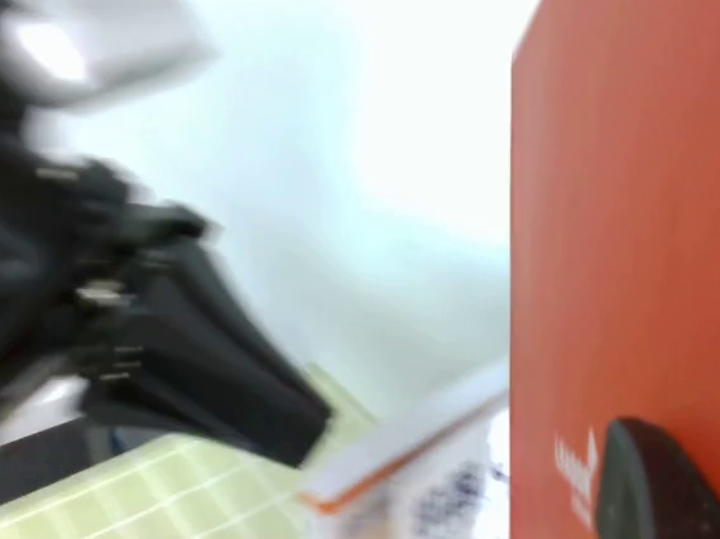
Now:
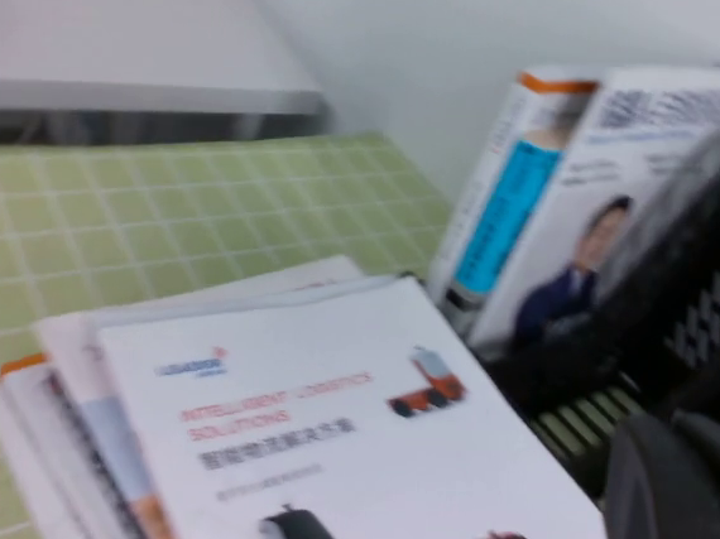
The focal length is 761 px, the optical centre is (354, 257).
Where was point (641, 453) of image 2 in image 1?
on the gripper
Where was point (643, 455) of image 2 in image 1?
on the gripper
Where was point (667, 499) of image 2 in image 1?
on the gripper
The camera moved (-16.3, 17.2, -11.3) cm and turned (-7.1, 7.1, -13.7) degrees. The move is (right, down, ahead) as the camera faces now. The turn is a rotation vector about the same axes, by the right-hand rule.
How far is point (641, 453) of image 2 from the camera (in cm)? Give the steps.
In image 1: it moves with the camera, so can't triangulate
Estimated depth ≈ 9.9 cm
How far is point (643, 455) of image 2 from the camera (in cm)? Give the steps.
In image 1: it moves with the camera, so can't triangulate
Estimated depth ≈ 9.8 cm
